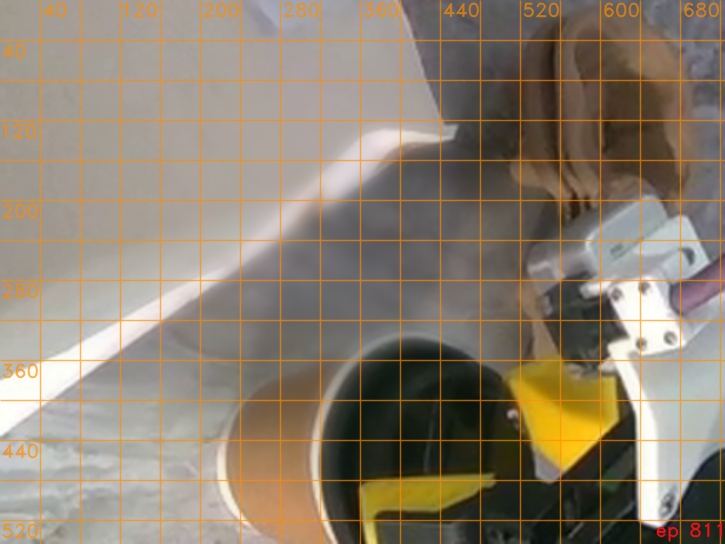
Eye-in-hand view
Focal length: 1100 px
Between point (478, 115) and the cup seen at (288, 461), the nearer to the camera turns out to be the cup seen at (288, 461).
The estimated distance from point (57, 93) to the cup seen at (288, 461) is 6.3 inches.
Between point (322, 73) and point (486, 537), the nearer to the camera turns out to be point (322, 73).
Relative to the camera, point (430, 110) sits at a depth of 7.6 inches.
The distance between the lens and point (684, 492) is 12.0 inches.
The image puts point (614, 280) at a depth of 10.7 inches.
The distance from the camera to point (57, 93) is 11.8 inches.
